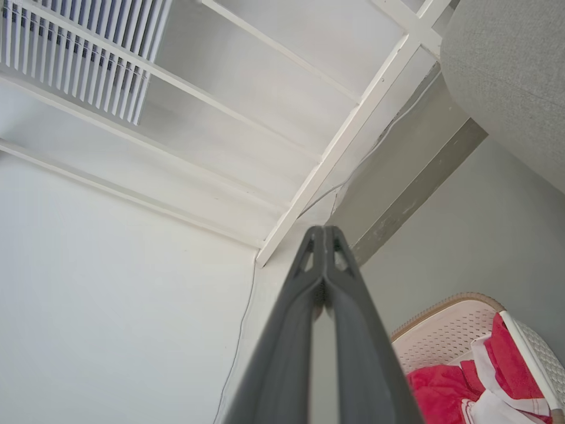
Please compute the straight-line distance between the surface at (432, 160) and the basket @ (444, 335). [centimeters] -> 40.2 centimeters
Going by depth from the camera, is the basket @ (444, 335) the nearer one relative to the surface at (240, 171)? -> yep
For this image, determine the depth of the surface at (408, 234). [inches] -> 28.5 inches
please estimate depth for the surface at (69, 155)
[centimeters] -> 89.9 centimeters
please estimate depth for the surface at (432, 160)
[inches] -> 25.6 inches
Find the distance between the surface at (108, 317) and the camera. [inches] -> 35.7 inches
